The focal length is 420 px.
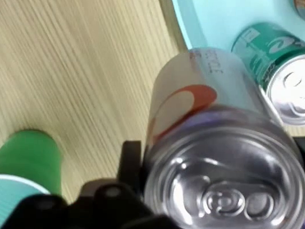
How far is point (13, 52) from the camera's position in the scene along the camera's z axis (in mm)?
374

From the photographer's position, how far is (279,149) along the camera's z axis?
135 millimetres

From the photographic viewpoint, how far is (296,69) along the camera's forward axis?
0.965ft

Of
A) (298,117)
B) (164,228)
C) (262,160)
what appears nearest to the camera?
(164,228)

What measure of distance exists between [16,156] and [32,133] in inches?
2.52

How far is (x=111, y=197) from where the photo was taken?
117mm

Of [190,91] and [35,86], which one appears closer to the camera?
[190,91]

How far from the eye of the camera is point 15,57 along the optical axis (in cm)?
37.6

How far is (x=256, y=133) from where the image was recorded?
136 millimetres

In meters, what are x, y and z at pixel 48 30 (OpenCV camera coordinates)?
(-0.093, -0.075, 0.370)

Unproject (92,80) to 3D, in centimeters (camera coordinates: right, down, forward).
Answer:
(-5.7, -3.2, 39.2)

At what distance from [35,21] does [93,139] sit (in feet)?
0.410

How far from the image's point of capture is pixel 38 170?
316mm

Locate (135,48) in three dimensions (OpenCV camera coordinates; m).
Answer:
(-0.016, -0.061, 0.385)

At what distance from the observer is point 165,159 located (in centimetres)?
14.0

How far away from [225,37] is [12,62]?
196 mm

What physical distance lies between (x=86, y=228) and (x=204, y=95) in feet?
0.233

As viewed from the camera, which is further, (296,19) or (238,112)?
(296,19)

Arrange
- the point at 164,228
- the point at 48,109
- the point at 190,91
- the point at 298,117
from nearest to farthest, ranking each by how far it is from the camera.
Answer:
the point at 164,228 < the point at 190,91 < the point at 298,117 < the point at 48,109

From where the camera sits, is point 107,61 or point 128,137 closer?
point 107,61

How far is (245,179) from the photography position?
0.456 feet

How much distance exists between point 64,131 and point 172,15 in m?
0.151

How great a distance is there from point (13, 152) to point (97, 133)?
93mm
